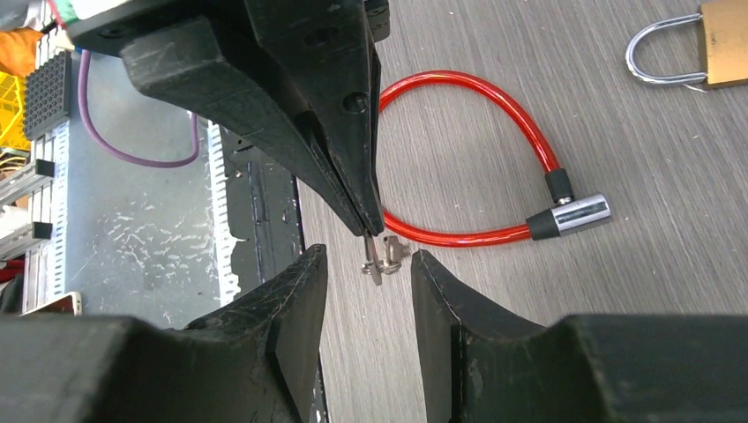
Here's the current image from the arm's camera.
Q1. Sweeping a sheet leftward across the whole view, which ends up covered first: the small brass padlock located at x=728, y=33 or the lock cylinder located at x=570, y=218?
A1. The small brass padlock

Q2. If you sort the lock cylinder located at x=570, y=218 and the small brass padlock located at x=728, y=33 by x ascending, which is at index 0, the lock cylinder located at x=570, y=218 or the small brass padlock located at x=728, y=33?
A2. The lock cylinder

